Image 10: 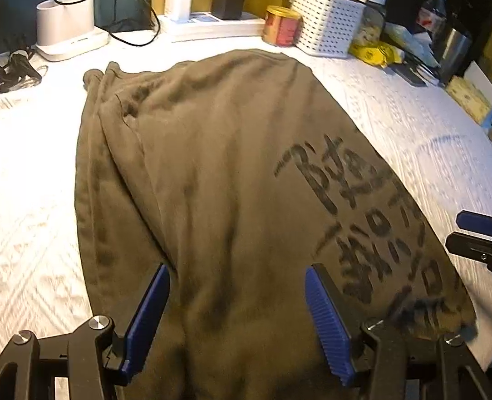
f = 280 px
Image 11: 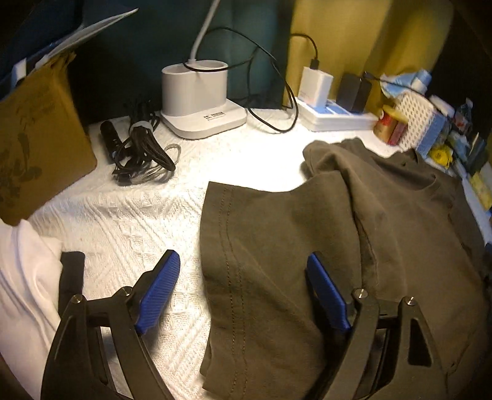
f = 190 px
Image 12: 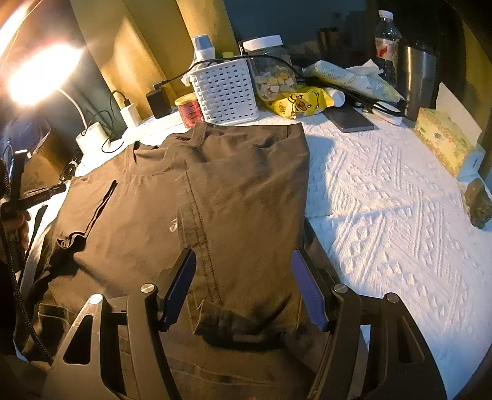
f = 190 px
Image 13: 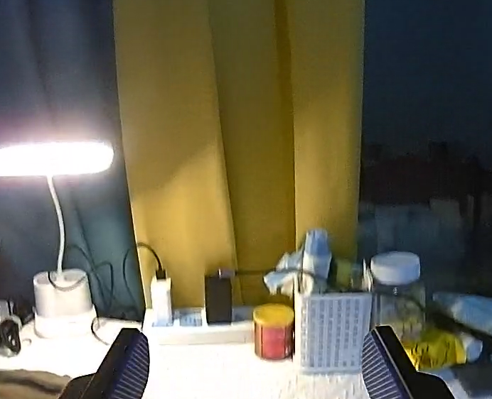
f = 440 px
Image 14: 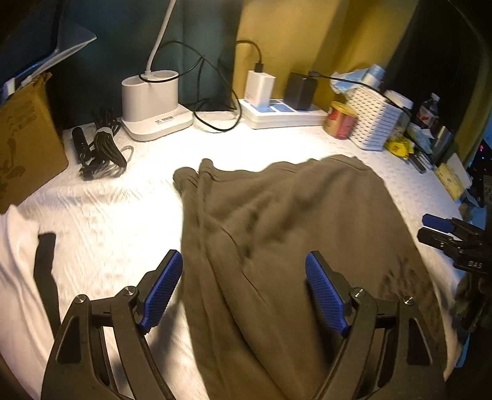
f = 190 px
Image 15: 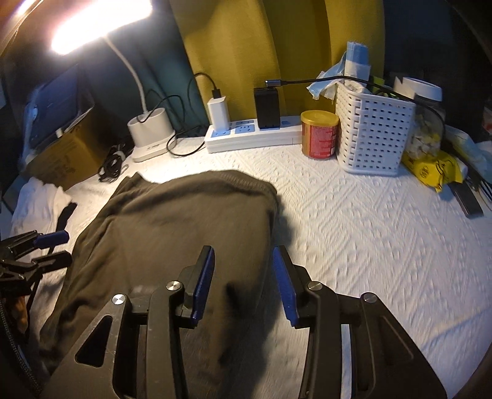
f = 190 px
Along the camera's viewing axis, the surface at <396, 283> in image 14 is 13.1 cm out.
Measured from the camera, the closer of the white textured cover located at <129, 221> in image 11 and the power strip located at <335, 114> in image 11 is the white textured cover.
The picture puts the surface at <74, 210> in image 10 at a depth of 15.8 cm.
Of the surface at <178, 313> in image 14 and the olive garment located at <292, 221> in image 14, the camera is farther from the olive garment located at <292, 221> in image 14.
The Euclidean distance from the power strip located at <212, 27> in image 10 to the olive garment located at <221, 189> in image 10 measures 31.6 cm.
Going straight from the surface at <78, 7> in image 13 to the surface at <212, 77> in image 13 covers 22.0 cm.
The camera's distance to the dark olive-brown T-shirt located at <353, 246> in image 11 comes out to 10.8 cm.
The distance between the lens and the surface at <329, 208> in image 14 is 16.6 cm.
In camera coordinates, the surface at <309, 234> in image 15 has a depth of 17.9 cm.
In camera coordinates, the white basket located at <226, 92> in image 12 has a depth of 27.1 cm.
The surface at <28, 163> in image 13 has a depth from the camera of 47.4 cm.
